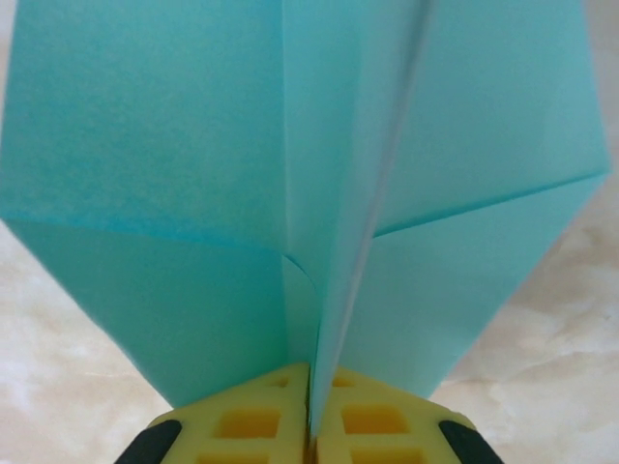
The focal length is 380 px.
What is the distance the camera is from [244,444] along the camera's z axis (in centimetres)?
5.8

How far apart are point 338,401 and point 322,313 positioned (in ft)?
0.081

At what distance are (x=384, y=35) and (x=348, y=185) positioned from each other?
31 mm

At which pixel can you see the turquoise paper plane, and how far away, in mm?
(290, 174), 82 mm

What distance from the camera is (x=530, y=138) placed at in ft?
0.269

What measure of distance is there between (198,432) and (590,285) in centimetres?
8.8

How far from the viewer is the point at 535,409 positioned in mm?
99

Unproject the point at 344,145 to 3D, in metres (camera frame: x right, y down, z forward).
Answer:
(0.007, -0.019, 0.081)

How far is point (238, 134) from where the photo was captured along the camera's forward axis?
3.10 inches

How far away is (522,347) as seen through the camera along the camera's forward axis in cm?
9.2

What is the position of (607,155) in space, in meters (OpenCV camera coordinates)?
(0.062, -0.017, 0.078)

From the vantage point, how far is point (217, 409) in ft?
0.222

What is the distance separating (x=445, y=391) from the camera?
0.321 feet

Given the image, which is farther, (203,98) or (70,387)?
(70,387)

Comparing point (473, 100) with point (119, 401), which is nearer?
point (473, 100)

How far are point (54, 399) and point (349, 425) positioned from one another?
83mm

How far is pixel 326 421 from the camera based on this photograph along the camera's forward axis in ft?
0.207
